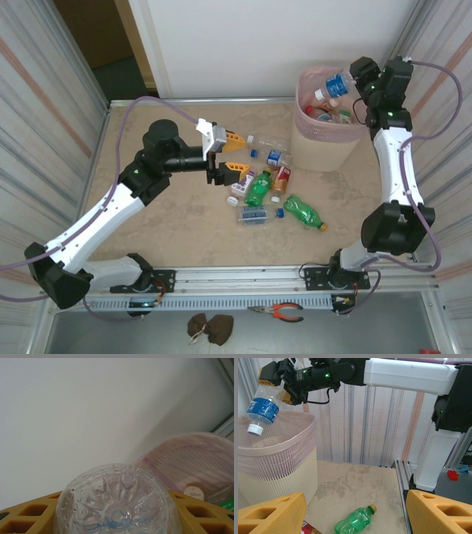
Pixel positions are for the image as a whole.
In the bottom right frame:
Prompt: Is the green bottle at (355,521) at a distance of less than 20 centimetres from the tips of the gripper fingers? Reply YES or NO.
Response: NO

Prompt: Left of the end effector or right of it, where's the bin at (278,464)?
Response: For the bin at (278,464), it's left.

Prompt: How much further along its pointing direction must the tool tip go to reach the level of the bin at (278,464)? Answer in centimetres. Round it.
Response: 22 centimetres.

